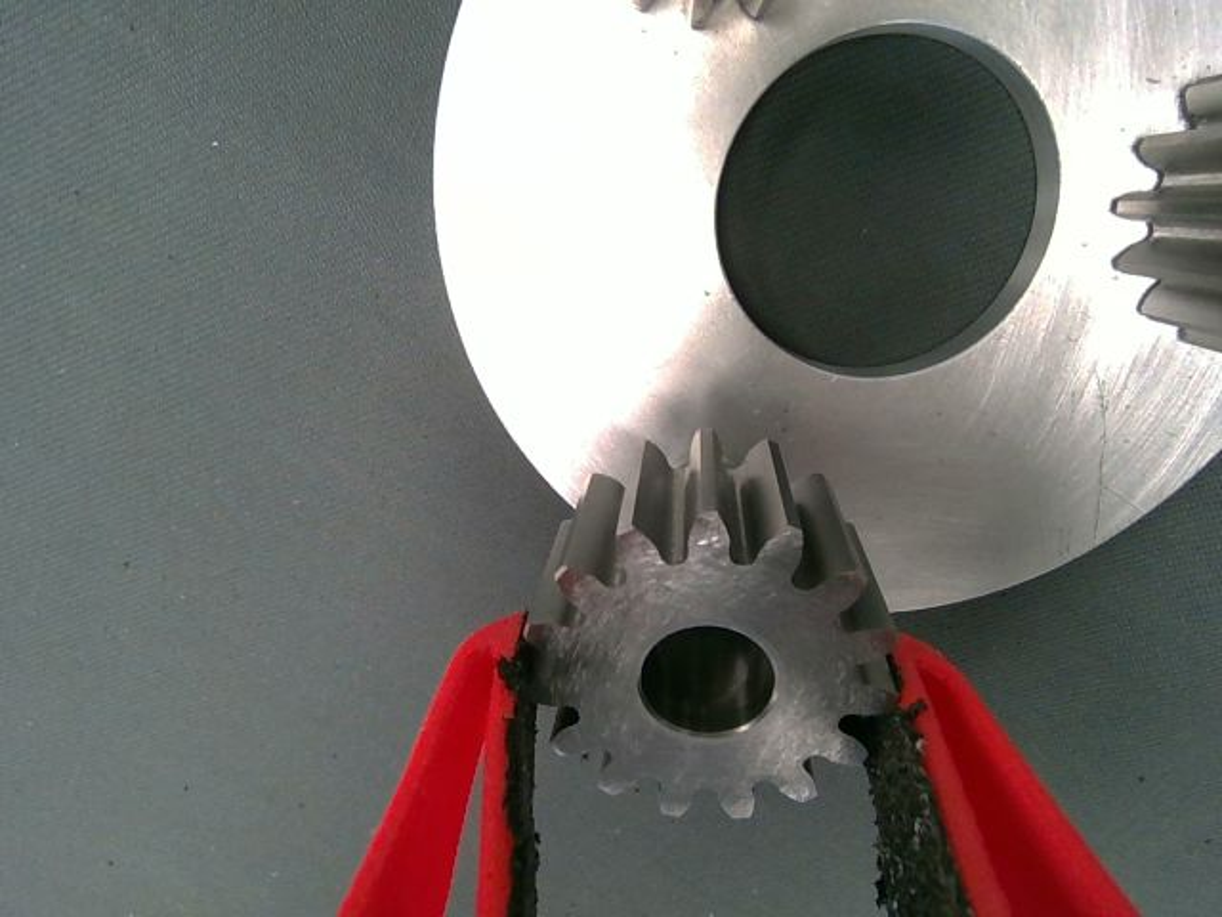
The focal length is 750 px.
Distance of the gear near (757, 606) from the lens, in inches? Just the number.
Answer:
3.1
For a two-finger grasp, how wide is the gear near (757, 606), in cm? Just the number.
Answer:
3.8
